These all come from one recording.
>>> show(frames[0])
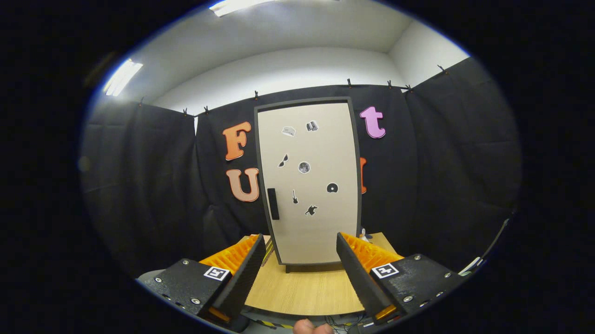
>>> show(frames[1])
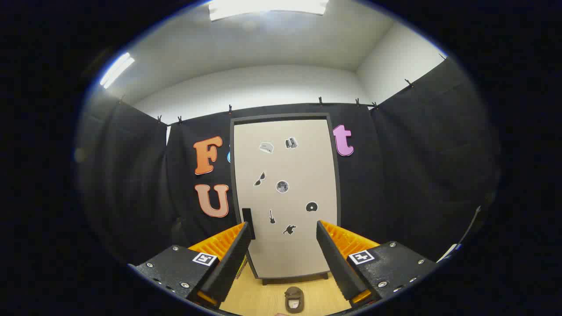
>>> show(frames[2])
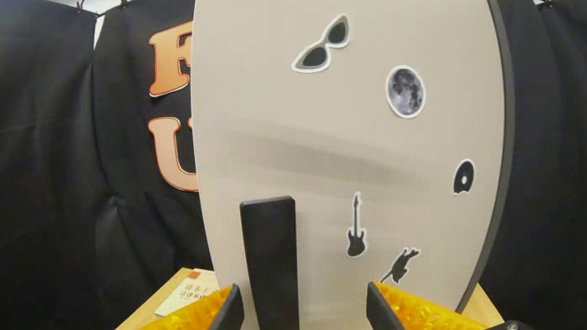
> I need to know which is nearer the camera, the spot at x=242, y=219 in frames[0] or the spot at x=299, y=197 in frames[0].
spot at x=299, y=197 in frames[0]
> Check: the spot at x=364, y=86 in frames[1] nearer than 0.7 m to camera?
no
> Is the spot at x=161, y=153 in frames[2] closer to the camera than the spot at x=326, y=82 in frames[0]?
yes
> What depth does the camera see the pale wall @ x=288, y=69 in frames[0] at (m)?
1.169
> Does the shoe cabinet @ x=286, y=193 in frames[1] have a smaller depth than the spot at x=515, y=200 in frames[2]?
yes
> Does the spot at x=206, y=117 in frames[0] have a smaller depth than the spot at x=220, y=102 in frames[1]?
yes
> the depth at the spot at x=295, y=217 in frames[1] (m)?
0.455
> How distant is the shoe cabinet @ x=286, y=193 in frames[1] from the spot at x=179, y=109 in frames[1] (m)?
1.942
